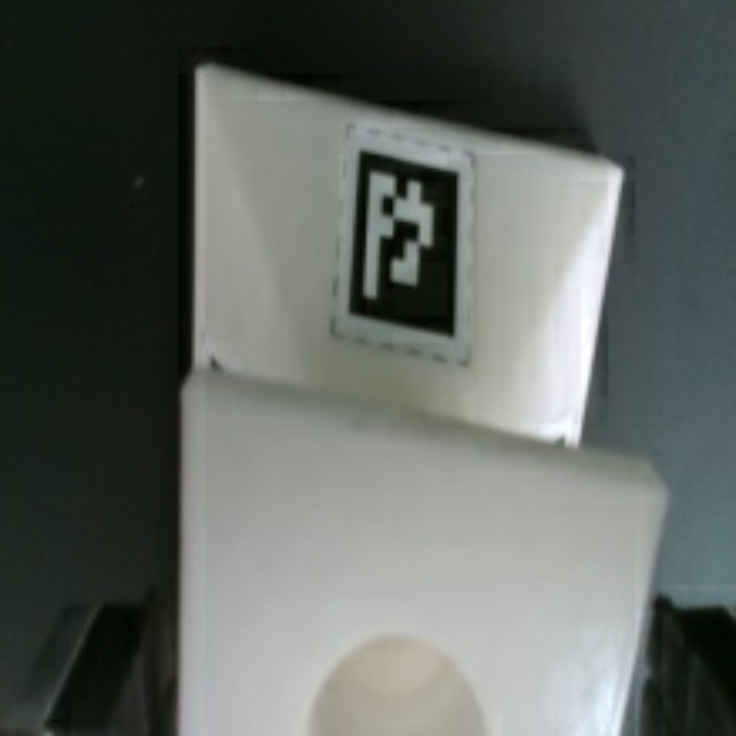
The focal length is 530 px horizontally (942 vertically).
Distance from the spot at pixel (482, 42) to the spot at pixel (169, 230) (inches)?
2.9
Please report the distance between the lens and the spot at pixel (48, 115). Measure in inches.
4.6
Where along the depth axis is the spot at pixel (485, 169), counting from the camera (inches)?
4.5
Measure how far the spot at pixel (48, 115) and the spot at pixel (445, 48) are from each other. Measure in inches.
3.4
